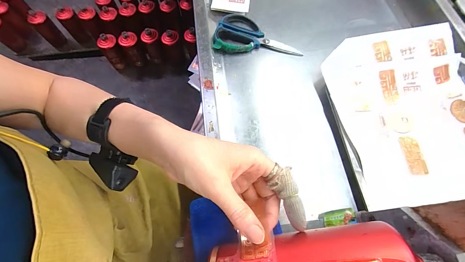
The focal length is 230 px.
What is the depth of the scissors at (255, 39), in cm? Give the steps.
Opposite edges: (212, 47), (299, 50)
Physical size parallel to the image plane ≈ 16.2 cm
Size in pixels = √((299 − 212)² + (50 − 47)²) = 87 px
Depth = focal length × physical size / size in pixels = 230 × 16.2 / 87 = 42.8 cm
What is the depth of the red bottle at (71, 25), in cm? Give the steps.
Opposite edges: (59, 8), (88, 42)
Physical size parallel to the image plane ≈ 21.8 cm
Size in pixels = √((88 − 59)² + (42 − 8)²) = 45 px
Depth = focal length × physical size / size in pixels = 230 × 21.8 / 45 = 111.4 cm
